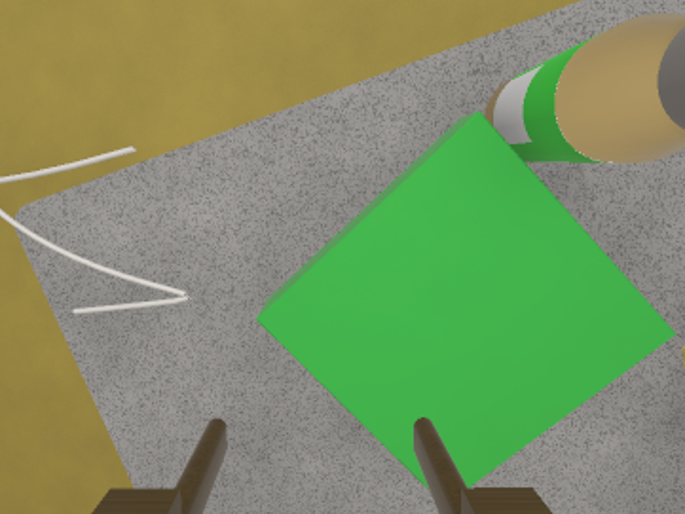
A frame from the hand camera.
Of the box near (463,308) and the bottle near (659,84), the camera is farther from the box.
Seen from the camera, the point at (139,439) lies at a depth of two hundred seventy-five millimetres.
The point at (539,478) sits two hundred seventy-nine millimetres from the camera.
